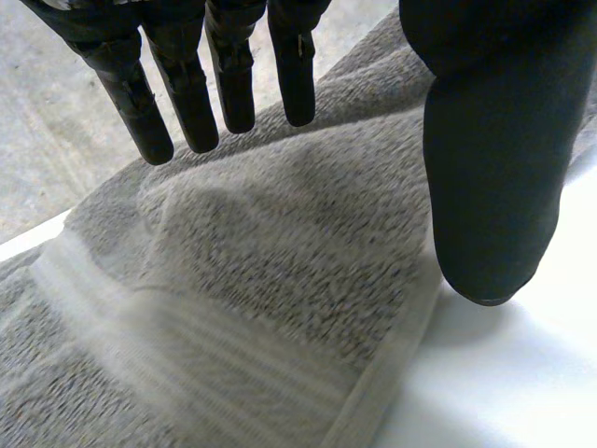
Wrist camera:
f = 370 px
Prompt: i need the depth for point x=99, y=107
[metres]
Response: Point x=99, y=107 sits about 0.576 metres away.

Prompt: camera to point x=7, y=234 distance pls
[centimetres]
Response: Its depth is about 51.9 centimetres.

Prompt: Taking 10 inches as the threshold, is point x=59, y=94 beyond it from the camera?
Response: yes

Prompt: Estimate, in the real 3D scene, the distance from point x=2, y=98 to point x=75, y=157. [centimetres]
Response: About 11.2 centimetres apart.

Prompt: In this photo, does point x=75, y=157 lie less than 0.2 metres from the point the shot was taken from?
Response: no

